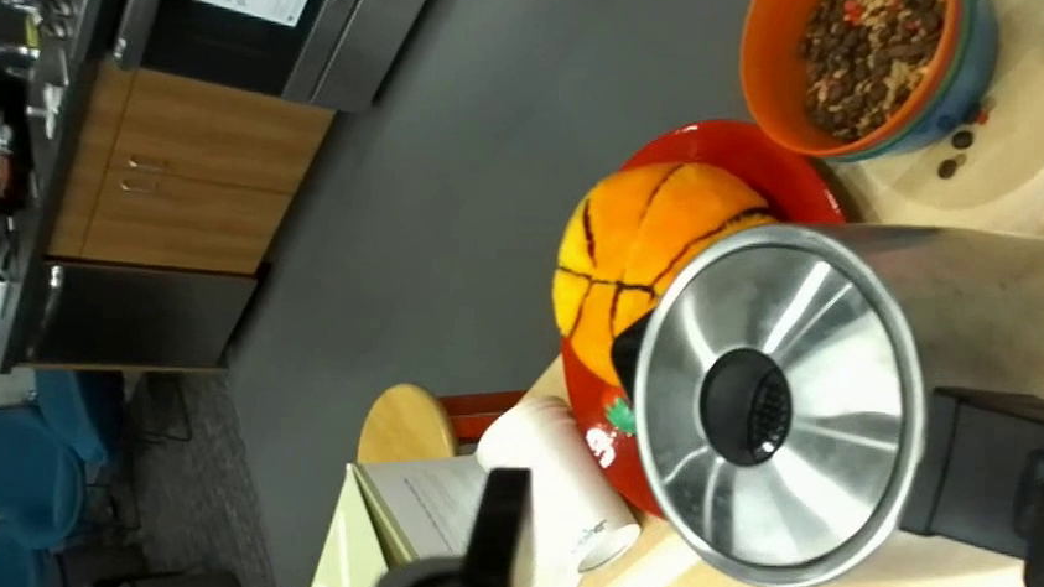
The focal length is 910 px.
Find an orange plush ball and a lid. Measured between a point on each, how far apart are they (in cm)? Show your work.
Orange plush ball: pixel (659, 211), depth ≈ 50.7 cm
Lid: pixel (780, 415), depth ≈ 28.3 cm
Gap across the image ≈ 11.6 cm
Depth gap = 50.7 - 28.3 = 22.4 cm
Straight-line distance = sqrt(gap across the image^2 + depth gap^2) = sqrt(11.6^2 + 22.4^2) = 25.2 cm
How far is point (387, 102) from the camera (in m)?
3.234
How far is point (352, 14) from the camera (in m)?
3.067
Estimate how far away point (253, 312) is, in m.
4.116
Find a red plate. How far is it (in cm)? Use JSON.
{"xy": [725, 143], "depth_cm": 56.4}
